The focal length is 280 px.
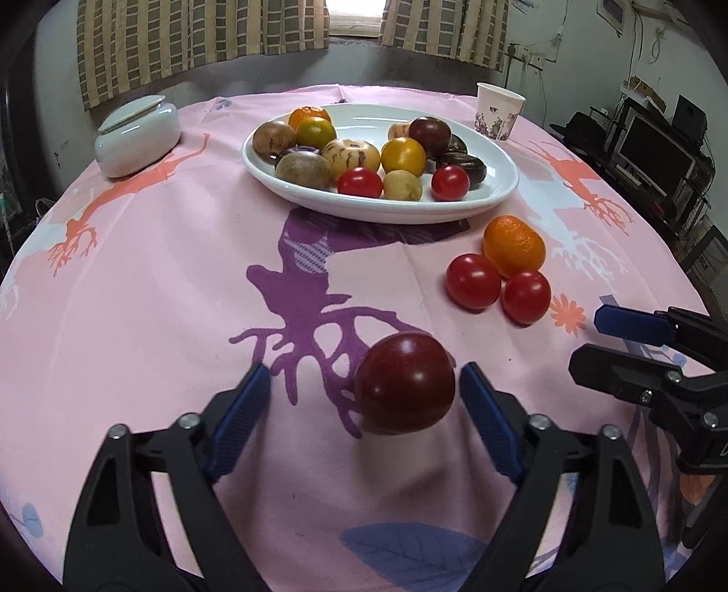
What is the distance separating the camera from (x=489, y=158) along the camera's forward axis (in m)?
0.249

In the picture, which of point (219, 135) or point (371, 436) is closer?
point (371, 436)

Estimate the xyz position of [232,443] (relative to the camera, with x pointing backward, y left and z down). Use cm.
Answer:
(-7.2, 4.2, 4.9)

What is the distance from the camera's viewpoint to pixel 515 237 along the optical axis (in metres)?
0.152

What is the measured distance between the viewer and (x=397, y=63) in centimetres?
74.6

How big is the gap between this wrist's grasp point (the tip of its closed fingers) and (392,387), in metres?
0.039

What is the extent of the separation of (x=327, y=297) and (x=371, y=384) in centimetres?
6.4

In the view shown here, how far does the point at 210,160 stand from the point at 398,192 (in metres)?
0.213

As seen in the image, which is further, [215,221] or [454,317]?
[215,221]

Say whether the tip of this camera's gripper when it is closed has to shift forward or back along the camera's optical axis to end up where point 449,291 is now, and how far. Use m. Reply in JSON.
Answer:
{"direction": "forward", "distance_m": 0.019}

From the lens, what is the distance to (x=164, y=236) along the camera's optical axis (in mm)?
172

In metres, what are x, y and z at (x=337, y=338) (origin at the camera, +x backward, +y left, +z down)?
(-0.134, 0.013, 0.024)

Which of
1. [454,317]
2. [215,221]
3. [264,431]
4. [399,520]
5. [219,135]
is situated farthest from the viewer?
[219,135]

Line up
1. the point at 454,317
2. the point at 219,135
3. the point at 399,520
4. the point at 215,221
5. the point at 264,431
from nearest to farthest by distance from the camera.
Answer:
the point at 399,520
the point at 264,431
the point at 454,317
the point at 215,221
the point at 219,135

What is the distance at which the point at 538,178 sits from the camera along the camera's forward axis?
27.3 cm

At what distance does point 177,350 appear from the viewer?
0.120 meters

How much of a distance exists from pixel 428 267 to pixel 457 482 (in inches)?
4.79

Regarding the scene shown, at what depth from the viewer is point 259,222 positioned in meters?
0.184

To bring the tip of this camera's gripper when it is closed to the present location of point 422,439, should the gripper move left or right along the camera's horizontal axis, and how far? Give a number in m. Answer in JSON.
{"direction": "right", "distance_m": 0.025}

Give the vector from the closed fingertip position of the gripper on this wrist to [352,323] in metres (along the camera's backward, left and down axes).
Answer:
(-0.009, 0.005, -0.017)

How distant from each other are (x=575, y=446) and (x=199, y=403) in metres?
0.150

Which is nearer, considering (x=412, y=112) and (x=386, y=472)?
(x=386, y=472)

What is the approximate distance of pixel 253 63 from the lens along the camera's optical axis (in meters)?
0.648

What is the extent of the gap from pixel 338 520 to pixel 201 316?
0.399 ft

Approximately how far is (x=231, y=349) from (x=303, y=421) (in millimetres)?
51

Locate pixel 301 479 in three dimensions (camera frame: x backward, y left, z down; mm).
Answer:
(-92, 25, 77)

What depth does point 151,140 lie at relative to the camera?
0.237 metres
